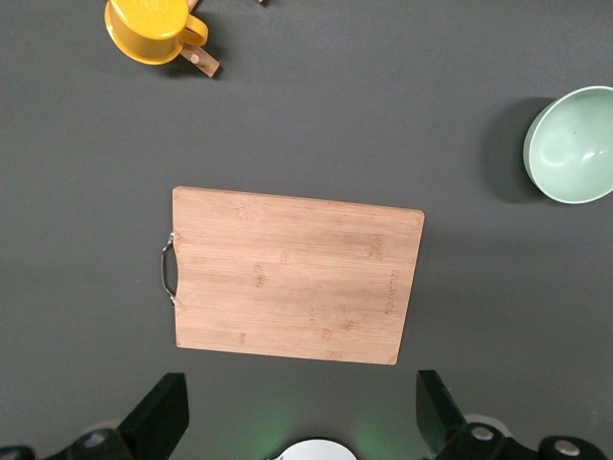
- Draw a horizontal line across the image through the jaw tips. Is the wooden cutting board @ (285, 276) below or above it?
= Above.
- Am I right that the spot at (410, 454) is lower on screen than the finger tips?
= Yep.
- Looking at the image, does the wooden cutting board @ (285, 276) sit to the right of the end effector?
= Nope.
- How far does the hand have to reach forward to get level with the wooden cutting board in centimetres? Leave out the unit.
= 38.5
